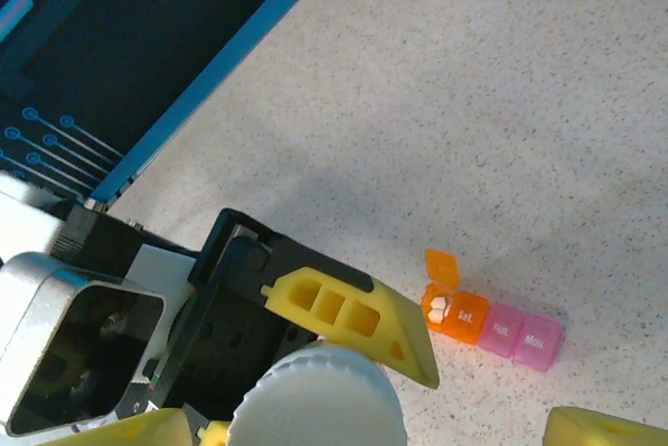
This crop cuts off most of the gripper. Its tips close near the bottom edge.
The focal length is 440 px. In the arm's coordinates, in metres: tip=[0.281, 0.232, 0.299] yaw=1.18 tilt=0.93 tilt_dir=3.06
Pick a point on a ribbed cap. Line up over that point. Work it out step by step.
Ribbed cap: pixel (317, 436)
Where the gripper would land: (371, 430)
Gap right in the picture ≈ -0.011 m
Gap up in the picture ≈ -0.001 m
Picture right, in the arm's axes = (cos(yaw), sin(yaw)) = (cos(1.18), sin(1.18)) = (0.381, 0.925)
Picture up, in the arm's axes = (-sin(yaw), cos(yaw)) = (-0.925, 0.381)
Move = gap right * picture right + gap up * picture up = -0.011 * (0.381, 0.925) + (-0.001) * (-0.925, 0.381) = (-0.003, -0.011) m
New position = tip + move = (0.281, 0.232) + (-0.003, -0.011) = (0.278, 0.221) m
Distance to move = sqrt((-0.003)^2 + (-0.011)^2) = 0.011 m
Lined up already (within 0.02 m)? 0.011 < 0.02, so yes
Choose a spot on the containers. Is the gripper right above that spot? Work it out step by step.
Containers: pixel (490, 324)
Where the gripper would land: (371, 430)
Gap right in the picture ≈ 0.001 m
Gap up in the picture ≈ 0.091 m
Picture right, in the arm's axes = (cos(yaw), sin(yaw)) = (cos(1.18), sin(1.18)) = (0.381, 0.925)
Picture up, in the arm's axes = (-sin(yaw), cos(yaw)) = (-0.925, 0.381)
Move = gap right * picture right + gap up * picture up = 0.001 * (0.381, 0.925) + 0.091 * (-0.925, 0.381) = (-0.084, 0.036) m
New position = tip + move = (0.281, 0.232) + (-0.084, 0.036) = (0.197, 0.268) m
Distance to move = sqrt((-0.084)^2 + 0.036^2) = 0.091 m
Lined up (within 0.02 m)? 0.091 >= 0.02, so no
